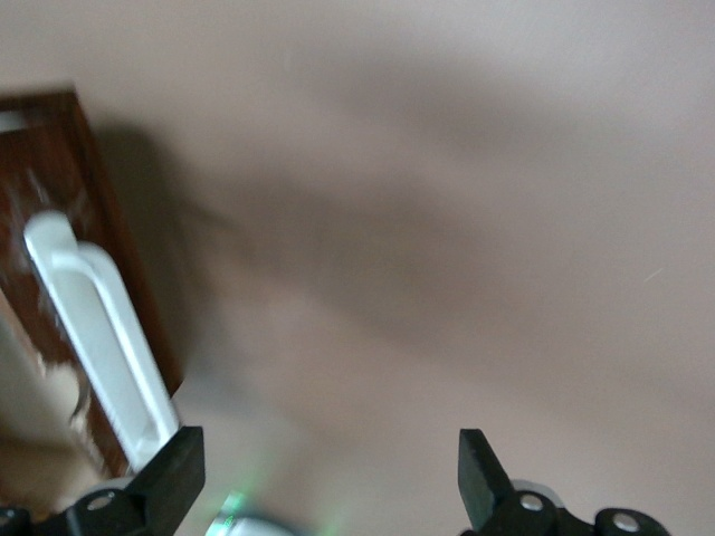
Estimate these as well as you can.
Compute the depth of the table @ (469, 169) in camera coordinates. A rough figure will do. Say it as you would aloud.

Thirty-four centimetres

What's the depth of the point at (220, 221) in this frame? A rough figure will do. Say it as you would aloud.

Forty-two centimetres

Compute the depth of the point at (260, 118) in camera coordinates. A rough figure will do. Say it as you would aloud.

Thirty-six centimetres

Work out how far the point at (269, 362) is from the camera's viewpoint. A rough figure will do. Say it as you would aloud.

Fifty centimetres

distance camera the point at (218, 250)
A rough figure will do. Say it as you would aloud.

Forty-four centimetres

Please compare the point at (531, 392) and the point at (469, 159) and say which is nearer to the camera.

The point at (469, 159)

